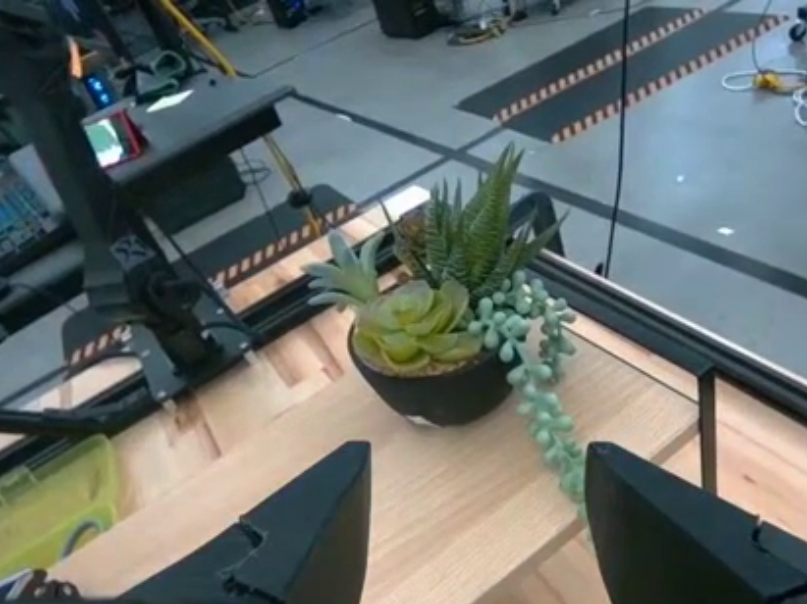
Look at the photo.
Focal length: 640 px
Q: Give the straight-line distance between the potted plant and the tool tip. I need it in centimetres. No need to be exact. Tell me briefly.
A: About 23 cm.
